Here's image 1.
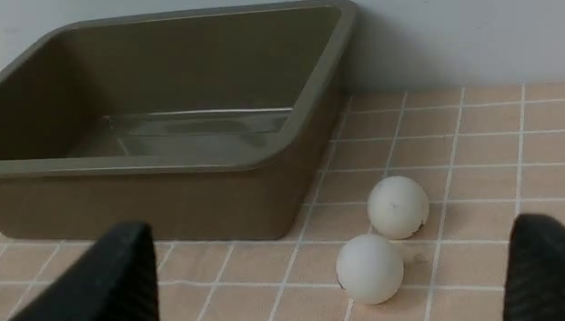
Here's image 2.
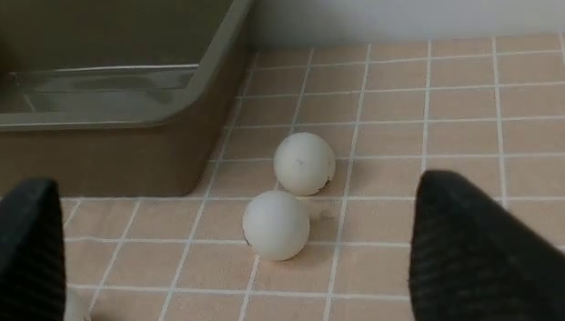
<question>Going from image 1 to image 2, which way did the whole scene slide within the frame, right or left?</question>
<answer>left</answer>
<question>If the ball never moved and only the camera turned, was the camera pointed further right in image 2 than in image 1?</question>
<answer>yes</answer>
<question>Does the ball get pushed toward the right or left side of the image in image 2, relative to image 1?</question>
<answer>left</answer>
